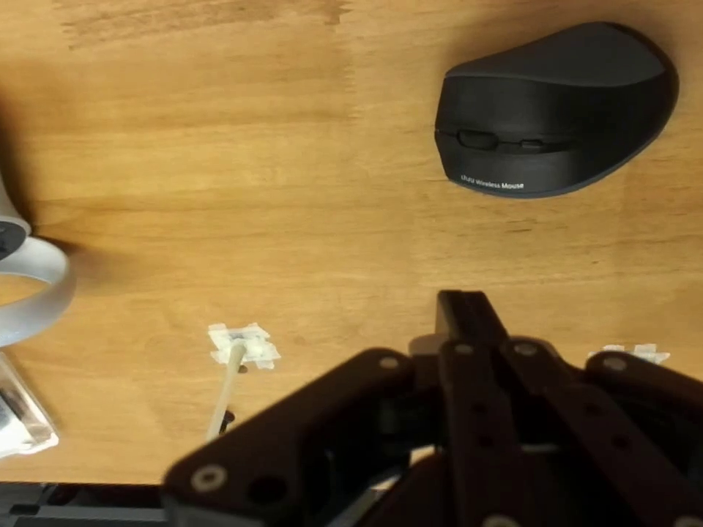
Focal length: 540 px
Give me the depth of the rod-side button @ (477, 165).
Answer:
0.242 m
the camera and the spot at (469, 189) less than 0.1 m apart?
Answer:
no
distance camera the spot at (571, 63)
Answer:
0.218 m
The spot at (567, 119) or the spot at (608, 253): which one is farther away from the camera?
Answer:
the spot at (608, 253)
